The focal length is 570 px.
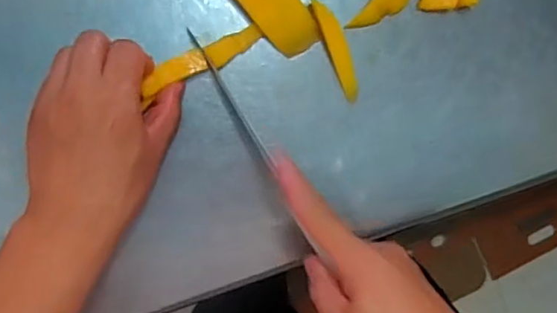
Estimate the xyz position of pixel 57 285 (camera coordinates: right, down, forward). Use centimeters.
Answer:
(-11.3, 6.6, 29.7)

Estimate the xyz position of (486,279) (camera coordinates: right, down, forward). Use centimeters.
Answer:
(48.2, 28.6, 133.1)

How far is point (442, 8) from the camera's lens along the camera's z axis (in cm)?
40.1

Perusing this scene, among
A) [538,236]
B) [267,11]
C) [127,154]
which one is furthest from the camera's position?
[538,236]

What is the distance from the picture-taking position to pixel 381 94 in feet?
1.34

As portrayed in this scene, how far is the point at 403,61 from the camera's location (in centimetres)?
40.9

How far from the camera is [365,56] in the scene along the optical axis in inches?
15.91

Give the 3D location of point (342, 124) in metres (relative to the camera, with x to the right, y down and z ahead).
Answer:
(0.045, -0.023, 0.405)

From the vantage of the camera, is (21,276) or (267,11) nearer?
(21,276)

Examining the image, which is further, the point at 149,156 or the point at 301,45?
the point at 301,45

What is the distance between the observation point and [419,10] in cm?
40.6

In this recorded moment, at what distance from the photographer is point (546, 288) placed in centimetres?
132.9

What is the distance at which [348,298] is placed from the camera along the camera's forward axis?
330 mm

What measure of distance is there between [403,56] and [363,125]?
0.06m

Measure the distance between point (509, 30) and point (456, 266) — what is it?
990mm

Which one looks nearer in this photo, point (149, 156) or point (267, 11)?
point (149, 156)

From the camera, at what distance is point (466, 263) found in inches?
52.12

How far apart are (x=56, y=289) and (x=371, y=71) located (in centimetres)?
24.7

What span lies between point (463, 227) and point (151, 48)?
1088 millimetres

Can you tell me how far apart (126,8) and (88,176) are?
0.429 feet

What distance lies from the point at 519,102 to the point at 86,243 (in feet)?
1.03

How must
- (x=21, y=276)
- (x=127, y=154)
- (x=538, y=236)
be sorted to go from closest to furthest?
(x=21, y=276) < (x=127, y=154) < (x=538, y=236)

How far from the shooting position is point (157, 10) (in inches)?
15.08
